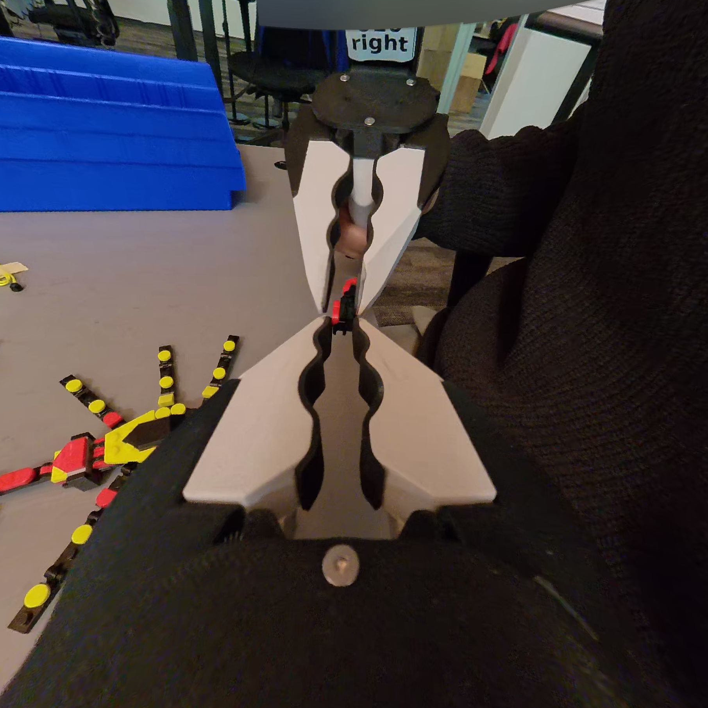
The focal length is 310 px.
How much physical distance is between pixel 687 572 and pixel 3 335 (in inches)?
15.92

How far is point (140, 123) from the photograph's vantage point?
11.02 inches

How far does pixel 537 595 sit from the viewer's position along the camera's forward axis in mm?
48

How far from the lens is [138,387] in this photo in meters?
0.210

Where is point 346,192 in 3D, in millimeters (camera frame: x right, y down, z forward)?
(-5, -93, 180)

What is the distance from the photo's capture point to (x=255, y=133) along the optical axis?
244.3cm

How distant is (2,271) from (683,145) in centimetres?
45.4

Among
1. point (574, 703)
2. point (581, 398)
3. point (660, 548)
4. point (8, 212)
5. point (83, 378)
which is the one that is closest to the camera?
point (574, 703)

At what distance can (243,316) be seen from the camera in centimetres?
26.8

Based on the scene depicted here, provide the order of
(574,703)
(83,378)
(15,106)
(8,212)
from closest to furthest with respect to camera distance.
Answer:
(574,703)
(83,378)
(15,106)
(8,212)

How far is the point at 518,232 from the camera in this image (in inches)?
12.85

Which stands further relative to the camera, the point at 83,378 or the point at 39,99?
the point at 39,99

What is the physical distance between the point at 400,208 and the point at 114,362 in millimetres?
217

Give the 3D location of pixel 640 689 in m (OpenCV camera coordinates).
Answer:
(0.037, 0.044, 0.042)

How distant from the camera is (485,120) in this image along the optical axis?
267.9 cm

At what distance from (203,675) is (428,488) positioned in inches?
1.77

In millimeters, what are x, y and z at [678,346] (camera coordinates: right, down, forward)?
(151, -4, 150)

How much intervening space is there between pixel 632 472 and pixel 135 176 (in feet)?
1.501

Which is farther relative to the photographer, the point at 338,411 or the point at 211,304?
the point at 211,304

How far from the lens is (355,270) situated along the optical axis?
33.3cm

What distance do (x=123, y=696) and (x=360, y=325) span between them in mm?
106

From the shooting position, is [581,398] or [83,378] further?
[83,378]

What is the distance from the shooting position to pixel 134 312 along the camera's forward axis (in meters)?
0.250
